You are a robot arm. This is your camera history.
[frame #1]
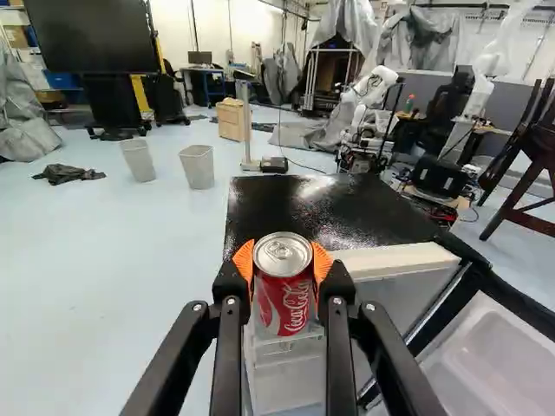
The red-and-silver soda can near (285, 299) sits 0.7 ft from the camera.
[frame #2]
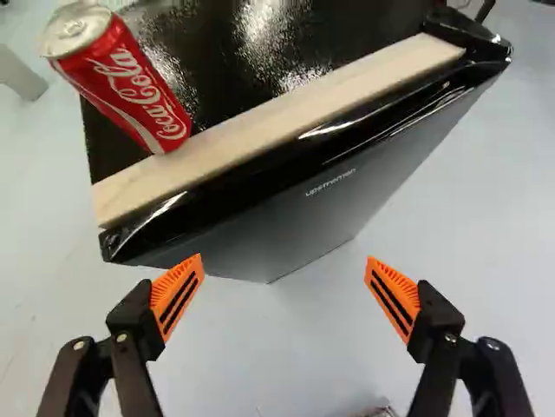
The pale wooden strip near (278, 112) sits 0.7 ft from the camera.
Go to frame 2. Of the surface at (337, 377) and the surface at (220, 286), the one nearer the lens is the surface at (337, 377).
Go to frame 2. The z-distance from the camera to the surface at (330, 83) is 0.8 ft.
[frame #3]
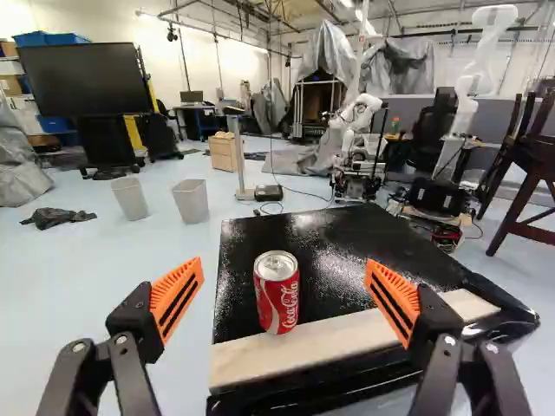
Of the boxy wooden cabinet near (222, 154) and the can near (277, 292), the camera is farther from the boxy wooden cabinet.
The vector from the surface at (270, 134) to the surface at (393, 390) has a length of 24.2 ft.
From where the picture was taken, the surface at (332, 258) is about 1.4 ft away.
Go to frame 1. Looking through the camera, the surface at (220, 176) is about 8.1 ft away.
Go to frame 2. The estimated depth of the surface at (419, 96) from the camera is 0.7 ft.
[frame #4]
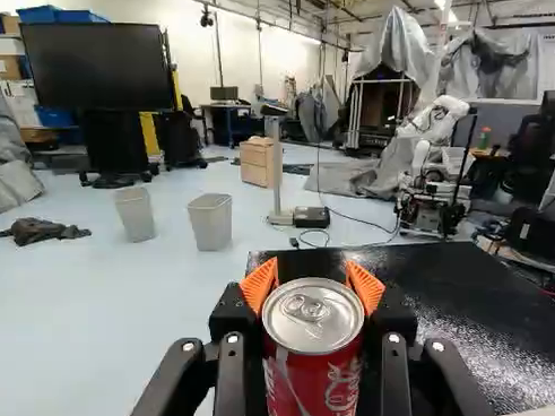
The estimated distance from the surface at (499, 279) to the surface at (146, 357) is 4.7 ft.
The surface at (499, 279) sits 1.3 ft from the camera.
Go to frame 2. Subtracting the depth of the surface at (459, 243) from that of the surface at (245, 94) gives -2.2 ft.
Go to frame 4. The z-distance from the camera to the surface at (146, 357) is 4.2 ft.
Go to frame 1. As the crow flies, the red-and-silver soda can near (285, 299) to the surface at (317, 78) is 19.2 ft.
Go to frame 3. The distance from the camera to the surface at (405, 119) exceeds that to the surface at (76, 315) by 5.7 ft.
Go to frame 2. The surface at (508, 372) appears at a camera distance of 0.3 ft.
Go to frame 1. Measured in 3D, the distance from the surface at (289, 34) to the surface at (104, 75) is 20.9 ft.
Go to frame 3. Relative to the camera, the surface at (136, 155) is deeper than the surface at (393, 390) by 12.6 ft.
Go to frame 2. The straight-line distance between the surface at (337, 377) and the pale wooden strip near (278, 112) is 3.1 ft.
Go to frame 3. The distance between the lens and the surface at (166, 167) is 13.0 ft.
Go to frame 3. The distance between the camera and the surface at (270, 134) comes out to 22.8 ft.
